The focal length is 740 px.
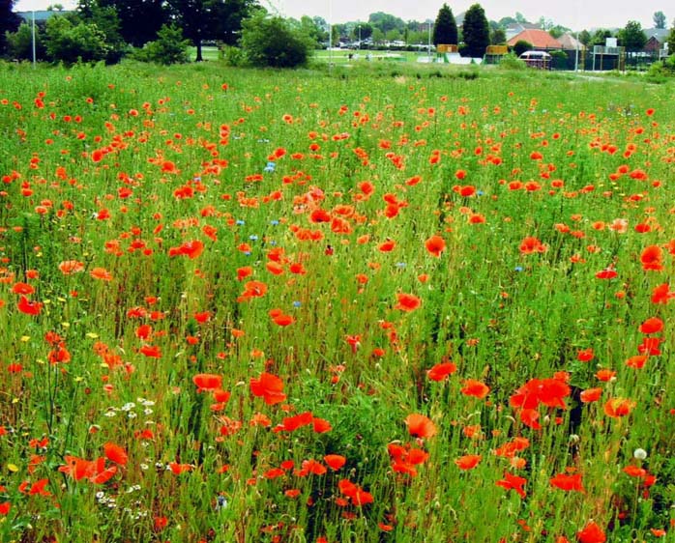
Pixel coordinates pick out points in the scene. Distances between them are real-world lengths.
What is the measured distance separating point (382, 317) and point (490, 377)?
60cm

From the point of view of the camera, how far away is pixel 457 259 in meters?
3.79

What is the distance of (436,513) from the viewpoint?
2010mm

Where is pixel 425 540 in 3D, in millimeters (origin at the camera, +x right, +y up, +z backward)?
(209, -644, -1775)

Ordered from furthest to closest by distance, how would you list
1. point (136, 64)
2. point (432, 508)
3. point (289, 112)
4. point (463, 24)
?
point (463, 24) → point (136, 64) → point (289, 112) → point (432, 508)

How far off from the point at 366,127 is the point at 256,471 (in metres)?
6.08

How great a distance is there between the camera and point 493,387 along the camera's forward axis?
9.04 ft

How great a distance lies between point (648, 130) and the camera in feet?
30.0

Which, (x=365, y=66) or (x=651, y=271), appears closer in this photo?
(x=651, y=271)

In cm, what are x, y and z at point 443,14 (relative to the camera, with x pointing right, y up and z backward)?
(1083, 2636, -7600)

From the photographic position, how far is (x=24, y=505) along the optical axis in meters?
2.01

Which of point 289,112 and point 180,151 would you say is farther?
point 289,112

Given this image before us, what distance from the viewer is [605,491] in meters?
2.03

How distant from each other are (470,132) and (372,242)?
11.5 ft

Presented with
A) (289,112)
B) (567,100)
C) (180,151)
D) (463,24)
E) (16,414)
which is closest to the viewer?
(16,414)

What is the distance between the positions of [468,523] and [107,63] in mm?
36839

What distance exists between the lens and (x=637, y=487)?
2082 millimetres

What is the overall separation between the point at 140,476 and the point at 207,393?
0.47 metres

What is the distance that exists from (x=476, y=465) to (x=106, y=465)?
110 cm

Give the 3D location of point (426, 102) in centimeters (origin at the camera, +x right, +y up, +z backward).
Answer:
(141, 265, -1169)

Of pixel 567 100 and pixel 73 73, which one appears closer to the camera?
pixel 73 73

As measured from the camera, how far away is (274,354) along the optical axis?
9.83 feet

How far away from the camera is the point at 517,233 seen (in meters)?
4.28
